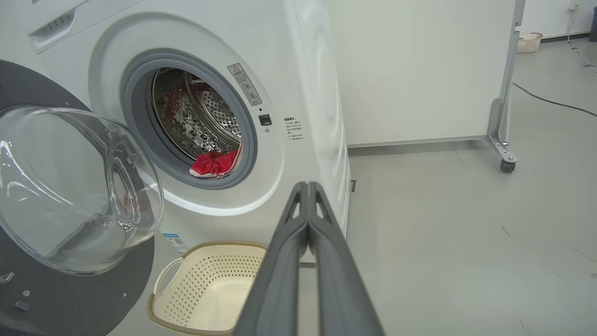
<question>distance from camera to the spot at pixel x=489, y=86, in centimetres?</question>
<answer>77.5 cm</answer>
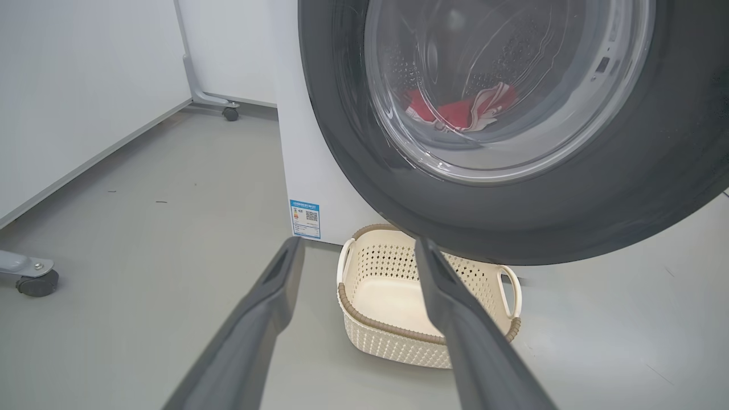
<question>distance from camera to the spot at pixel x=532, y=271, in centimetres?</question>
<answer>57.6 cm</answer>
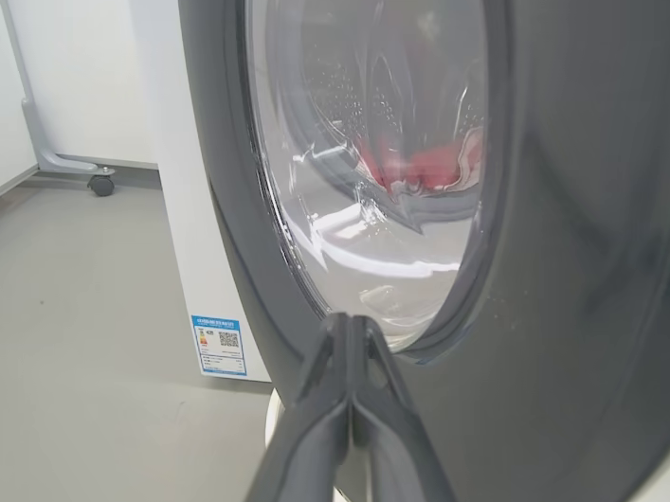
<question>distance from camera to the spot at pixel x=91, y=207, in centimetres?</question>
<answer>102.4 cm</answer>
